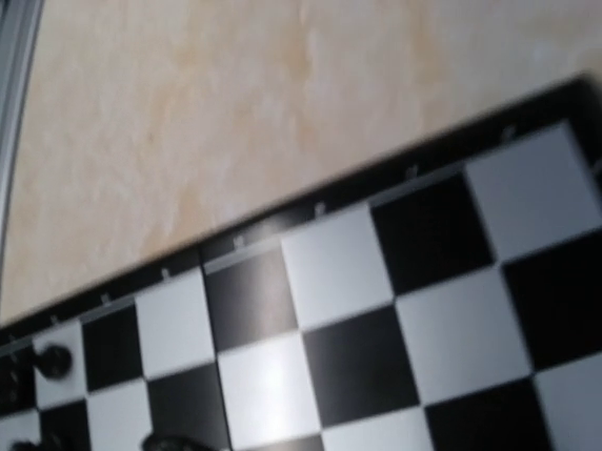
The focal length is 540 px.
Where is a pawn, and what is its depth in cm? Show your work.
Position in the image: (53, 362)
Edge pixels: (41, 373), (65, 348)
Size in pixels = √((65 − 41)² + (373 − 348)²) = 35 px
Real size ≈ 1.5 cm
Depth = focal length × real size ÷ size in pixels = 540 × 1.5 ÷ 35 = 23.1 cm
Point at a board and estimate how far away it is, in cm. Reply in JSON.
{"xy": [393, 330], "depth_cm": 15.4}
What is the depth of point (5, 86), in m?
0.331
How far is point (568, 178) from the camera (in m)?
0.138
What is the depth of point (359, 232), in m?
0.166
